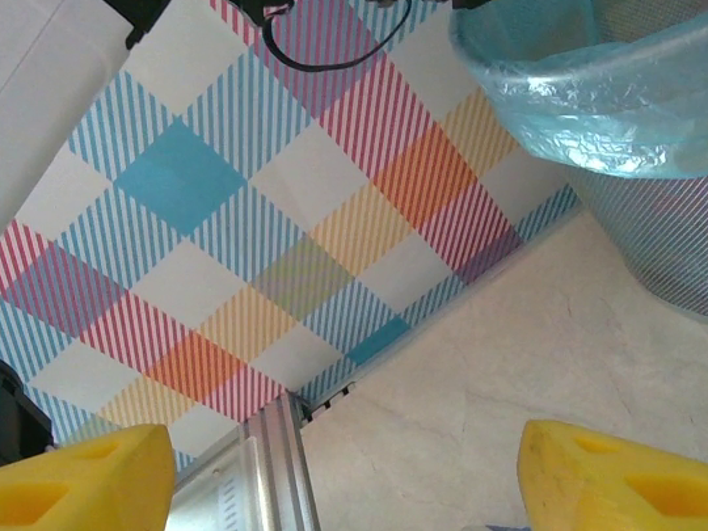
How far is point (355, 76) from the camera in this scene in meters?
0.464

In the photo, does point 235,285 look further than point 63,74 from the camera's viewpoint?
Yes

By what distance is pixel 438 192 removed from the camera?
0.559m

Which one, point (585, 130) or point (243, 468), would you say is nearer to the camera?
point (585, 130)

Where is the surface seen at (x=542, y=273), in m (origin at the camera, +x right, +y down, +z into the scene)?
(0.192, 0.008, 0.532)

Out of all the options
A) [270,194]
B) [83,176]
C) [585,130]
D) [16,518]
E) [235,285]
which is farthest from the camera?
[235,285]

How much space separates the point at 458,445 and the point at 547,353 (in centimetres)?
11.8

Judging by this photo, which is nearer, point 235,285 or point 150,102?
point 150,102

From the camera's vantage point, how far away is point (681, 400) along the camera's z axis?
391mm

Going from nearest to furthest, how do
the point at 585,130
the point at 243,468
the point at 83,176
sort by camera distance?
the point at 585,130 < the point at 83,176 < the point at 243,468

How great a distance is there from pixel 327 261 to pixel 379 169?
119 mm

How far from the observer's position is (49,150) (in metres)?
0.195

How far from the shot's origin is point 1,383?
25.8 centimetres

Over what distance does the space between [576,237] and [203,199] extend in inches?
14.75

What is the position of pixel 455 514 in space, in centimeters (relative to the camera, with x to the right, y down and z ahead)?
(8.7, 21.3, 44.7)

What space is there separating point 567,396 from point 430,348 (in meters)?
0.158

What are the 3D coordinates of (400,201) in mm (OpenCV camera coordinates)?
(50, -69, 553)

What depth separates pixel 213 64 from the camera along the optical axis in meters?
0.427

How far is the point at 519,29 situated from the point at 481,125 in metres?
0.166

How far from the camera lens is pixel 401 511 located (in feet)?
1.569

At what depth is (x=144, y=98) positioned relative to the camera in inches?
16.85

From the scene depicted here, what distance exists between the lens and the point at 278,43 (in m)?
0.430

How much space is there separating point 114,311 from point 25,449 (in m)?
0.296
